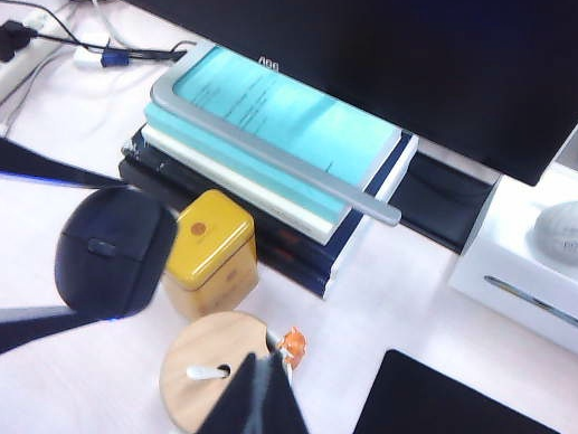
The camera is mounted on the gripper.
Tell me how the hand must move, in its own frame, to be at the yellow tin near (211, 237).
left: 0.081 meters / down: 0.203 meters / forward: 0.278 meters
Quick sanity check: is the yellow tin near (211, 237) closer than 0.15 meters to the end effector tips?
no
